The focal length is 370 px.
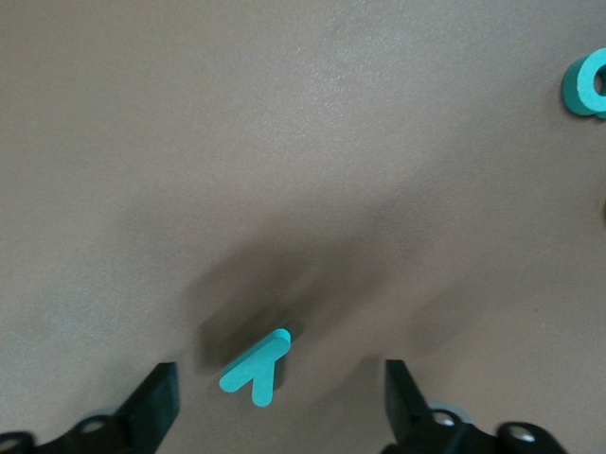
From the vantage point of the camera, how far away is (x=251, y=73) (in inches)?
5.62

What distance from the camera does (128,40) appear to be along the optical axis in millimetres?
139

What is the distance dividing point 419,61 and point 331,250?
83mm

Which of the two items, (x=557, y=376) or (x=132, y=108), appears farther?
(x=557, y=376)

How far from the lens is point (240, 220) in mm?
151

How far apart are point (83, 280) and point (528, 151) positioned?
0.194 metres

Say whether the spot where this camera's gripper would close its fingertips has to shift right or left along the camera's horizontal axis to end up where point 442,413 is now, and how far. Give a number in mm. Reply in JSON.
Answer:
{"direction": "right", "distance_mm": 51}

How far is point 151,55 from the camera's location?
0.140 metres

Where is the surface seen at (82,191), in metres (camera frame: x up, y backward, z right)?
(0.016, -0.147, -0.090)

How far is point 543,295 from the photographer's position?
16.2cm

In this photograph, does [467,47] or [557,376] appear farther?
[557,376]

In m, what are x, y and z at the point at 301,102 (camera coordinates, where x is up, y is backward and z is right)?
(0.051, -0.145, -0.002)

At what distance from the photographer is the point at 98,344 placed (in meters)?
0.157

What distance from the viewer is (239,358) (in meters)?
0.157

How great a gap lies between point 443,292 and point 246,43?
0.430 ft

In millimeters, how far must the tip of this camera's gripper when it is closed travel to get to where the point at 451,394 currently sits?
78

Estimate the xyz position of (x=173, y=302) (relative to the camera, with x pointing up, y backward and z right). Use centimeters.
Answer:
(-3.0, -15.5, -5.6)

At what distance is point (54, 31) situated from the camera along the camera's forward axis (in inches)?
5.41

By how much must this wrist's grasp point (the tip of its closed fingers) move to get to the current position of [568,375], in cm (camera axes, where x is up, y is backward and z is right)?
(-0.4, -0.4, 13.2)

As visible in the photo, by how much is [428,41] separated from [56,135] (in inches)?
5.96

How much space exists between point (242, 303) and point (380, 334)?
0.202ft

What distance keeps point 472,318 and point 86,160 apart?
0.175m

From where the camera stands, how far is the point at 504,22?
0.144 m

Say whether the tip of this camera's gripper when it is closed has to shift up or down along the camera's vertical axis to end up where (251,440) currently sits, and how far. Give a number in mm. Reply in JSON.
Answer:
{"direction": "down", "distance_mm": 34}
